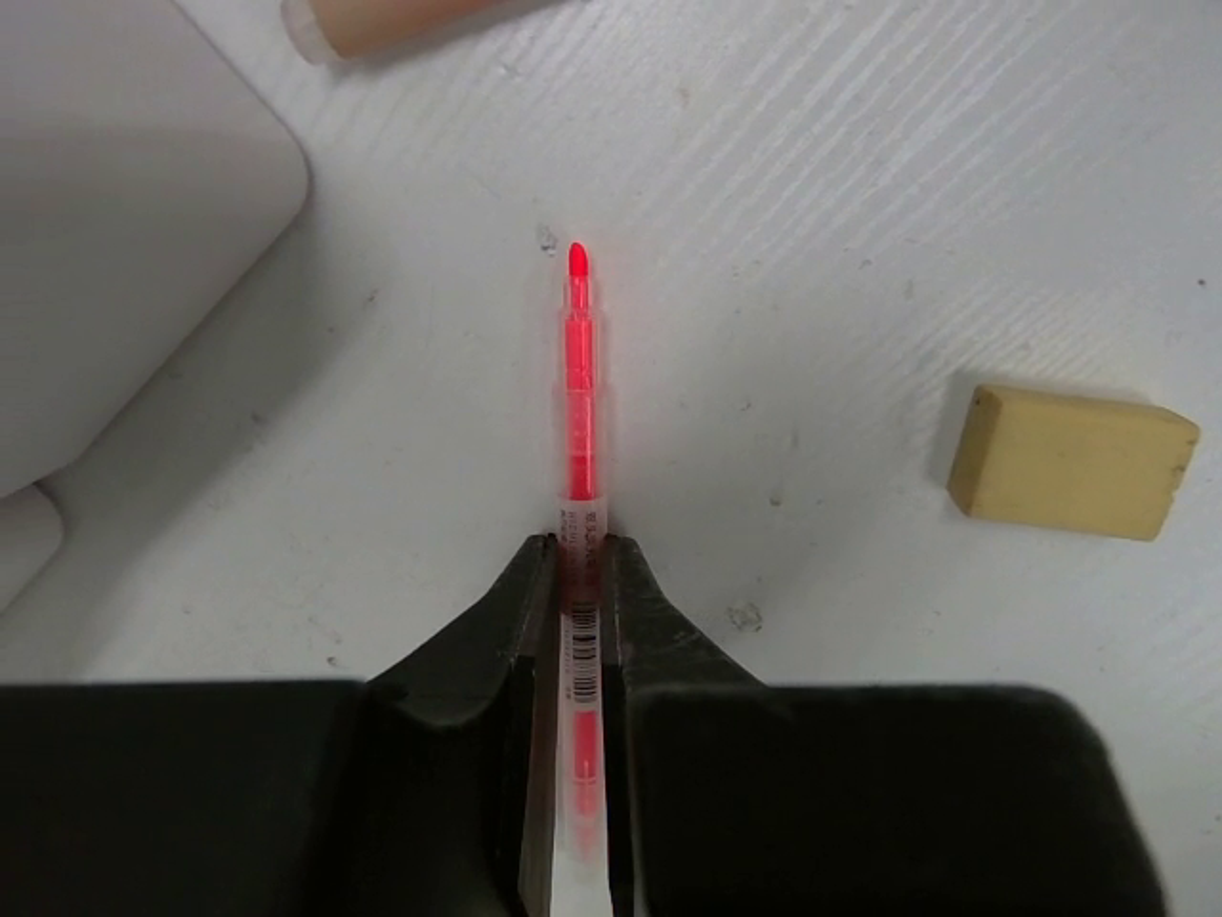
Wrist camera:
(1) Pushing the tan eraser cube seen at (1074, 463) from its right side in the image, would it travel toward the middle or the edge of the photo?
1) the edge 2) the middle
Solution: 2) the middle
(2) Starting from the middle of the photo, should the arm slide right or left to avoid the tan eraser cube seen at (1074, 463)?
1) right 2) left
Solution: 2) left
